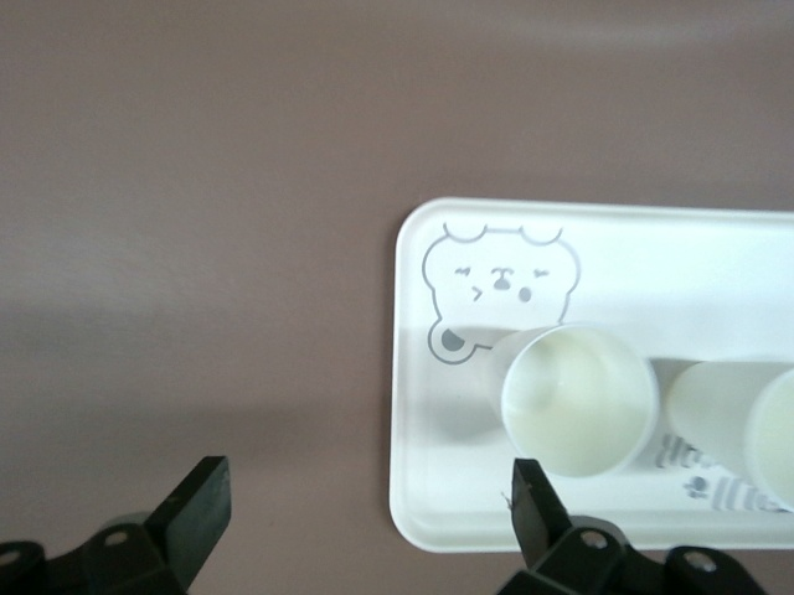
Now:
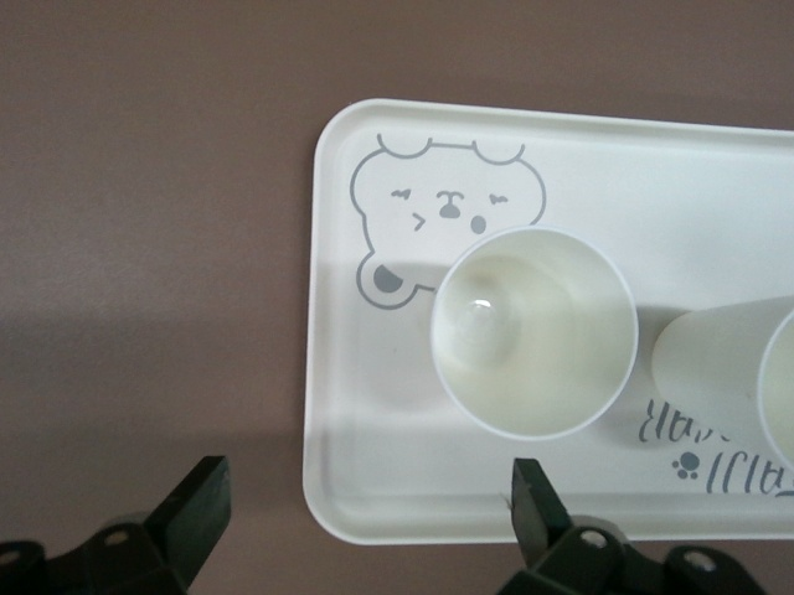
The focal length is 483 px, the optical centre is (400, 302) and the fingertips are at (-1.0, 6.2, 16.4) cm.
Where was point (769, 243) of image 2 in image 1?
[767, 304]
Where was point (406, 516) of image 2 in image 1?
[469, 528]
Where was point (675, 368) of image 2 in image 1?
[687, 409]
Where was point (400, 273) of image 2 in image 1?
[462, 335]
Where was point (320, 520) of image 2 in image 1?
[402, 531]
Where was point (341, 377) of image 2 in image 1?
[416, 418]
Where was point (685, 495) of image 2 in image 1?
[695, 511]
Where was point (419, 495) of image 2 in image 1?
[479, 511]
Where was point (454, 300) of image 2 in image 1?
[508, 360]
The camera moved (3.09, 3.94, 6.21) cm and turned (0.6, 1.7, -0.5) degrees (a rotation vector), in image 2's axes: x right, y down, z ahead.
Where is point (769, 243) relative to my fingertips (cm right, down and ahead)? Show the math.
Same point in image 1: (767, 304)
Lens distortion: small
With the camera's turn undone = (767, 304) rotated by (-0.6, -1.7, 0.5) degrees = (745, 312)
Shift in y = 312 - 243 = 69 px
Pixels from centre = 312 - 302 = 10 px
Depth = (focal length × move down - pixels from centre × move ahead) / shift = (483 × 3.94 - 10 × 6.21) / 69 = (1903.02 - 62.1) / 69 = 1840.92 / 69 = 26.7 cm
Right of the camera ≈ 20.7 cm
Down from the camera ≈ -3.3 cm
Offset = (right, down, depth) - fingertips = (20.7, -3.3, 26.7) - (-1.0, 6.2, 16.4) = (21.7, -9.5, 10.3) cm
Would closing now pinch that exact spot? no
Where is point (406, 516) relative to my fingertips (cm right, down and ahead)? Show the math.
Same point in image 1: (469, 528)
Lens distortion: small
With the camera's turn undone = (469, 528) rotated by (-0.6, -1.7, 0.5) degrees = (453, 534)
Shift in x = 453 - 406 = 47 px
Pixels from centre = 453 - 400 = 53 px
Depth = (focal length × move right - pixels from centre × move ahead) / shift = (483 × 3.09 - 53 × 6.21) / 47 = (1492.47 - 329.13) / 47 = 1163.34 / 47 = 24.8 cm
Right of the camera = (x - centre x) × depth / focal length = (406 - 400) × 24.8 / 483 = 0.3 cm
Down from the camera = (y - centre y) × depth / focal length = (516 - 302) × 24.8 / 483 = 11.0 cm
Offset = (right, down, depth) - fingertips = (0.3, 11.0, 24.8) - (-1.0, 6.2, 16.4) = (1.3, 4.8, 8.4) cm
Would closing now pinch that exact spot? no
